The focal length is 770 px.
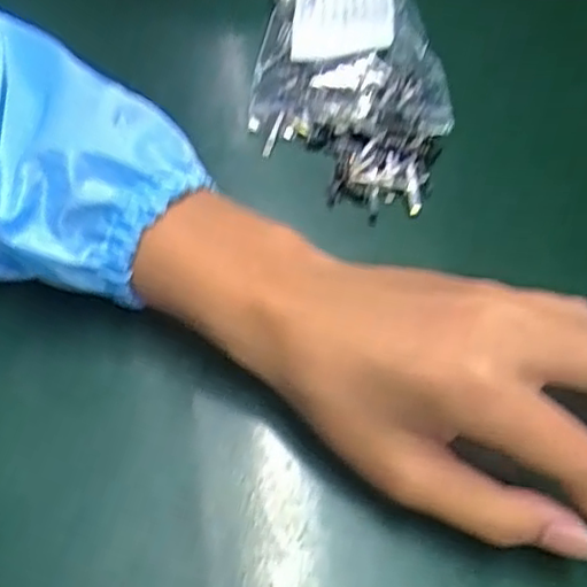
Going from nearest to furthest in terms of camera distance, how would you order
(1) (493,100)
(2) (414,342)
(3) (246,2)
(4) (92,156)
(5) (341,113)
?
(2) (414,342) → (4) (92,156) → (5) (341,113) → (3) (246,2) → (1) (493,100)

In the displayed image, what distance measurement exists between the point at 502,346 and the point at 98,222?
5.85 inches

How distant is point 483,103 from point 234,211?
38.4 centimetres

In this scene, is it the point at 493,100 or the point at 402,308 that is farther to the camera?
the point at 493,100

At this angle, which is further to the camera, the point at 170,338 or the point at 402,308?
the point at 170,338

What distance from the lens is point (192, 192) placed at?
0.956ft

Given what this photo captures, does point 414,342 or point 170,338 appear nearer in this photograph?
point 414,342

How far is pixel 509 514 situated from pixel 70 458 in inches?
6.10

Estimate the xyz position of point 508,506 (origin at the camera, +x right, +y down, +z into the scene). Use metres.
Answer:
(0.068, 0.068, 0.243)

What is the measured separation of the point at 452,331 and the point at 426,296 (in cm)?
2.2

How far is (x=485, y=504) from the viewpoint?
0.244 metres

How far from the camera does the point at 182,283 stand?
0.913ft

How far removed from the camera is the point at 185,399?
29.0 centimetres

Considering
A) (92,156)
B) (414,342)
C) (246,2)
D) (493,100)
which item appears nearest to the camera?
(414,342)

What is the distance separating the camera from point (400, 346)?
242 millimetres

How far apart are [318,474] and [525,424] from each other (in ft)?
0.286

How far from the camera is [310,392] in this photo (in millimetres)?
259

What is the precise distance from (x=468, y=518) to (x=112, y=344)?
15.0 centimetres

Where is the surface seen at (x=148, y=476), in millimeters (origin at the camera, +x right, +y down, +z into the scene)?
(-53, 66, 274)

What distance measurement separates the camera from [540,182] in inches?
26.88

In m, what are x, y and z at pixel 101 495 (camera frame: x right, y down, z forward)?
(-0.069, 0.073, 0.271)

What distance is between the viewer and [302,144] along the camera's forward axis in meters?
0.367

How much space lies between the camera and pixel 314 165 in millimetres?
361
